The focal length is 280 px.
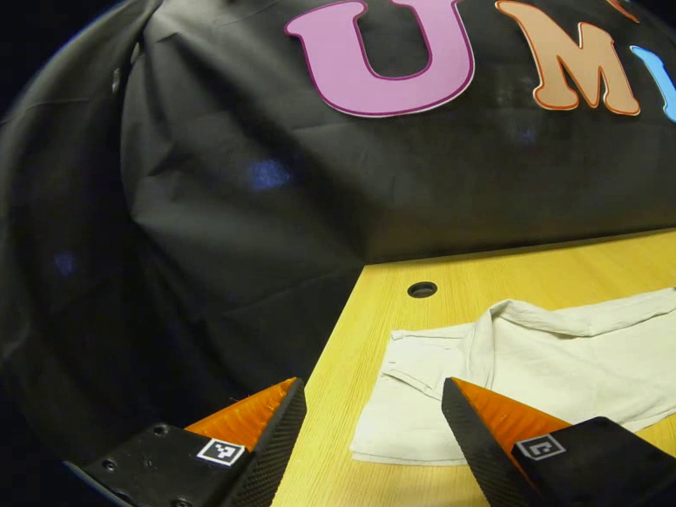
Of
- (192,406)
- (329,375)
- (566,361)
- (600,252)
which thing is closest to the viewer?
(566,361)

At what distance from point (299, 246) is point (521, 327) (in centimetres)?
43.7

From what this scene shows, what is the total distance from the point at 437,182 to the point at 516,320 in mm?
298

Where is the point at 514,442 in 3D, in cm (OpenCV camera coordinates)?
(5.9, 7.5, 6.1)

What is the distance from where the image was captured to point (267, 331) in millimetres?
687

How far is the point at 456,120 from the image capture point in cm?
38.4

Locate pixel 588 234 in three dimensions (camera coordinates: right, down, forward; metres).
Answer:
(0.532, -0.055, 0.419)

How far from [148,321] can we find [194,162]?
418mm

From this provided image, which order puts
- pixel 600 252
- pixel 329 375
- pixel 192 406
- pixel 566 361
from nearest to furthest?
1. pixel 566 361
2. pixel 329 375
3. pixel 600 252
4. pixel 192 406

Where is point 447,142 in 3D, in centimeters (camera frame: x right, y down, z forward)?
(17.8, -21.6, 41.1)

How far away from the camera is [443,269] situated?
50.8 cm

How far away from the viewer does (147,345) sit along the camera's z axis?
51.9 centimetres

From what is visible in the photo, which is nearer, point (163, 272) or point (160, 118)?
point (160, 118)

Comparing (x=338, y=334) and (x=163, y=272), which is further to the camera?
(x=163, y=272)

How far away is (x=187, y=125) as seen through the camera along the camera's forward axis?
455mm

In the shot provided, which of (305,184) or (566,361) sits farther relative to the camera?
(305,184)

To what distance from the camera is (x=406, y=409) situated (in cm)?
22.5

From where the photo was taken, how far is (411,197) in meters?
0.48

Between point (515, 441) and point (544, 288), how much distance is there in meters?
0.40

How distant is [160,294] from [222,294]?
165 mm

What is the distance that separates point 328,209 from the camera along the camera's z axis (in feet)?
1.73

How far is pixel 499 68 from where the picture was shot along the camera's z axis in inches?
12.10

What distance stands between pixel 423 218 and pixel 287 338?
19.10 inches
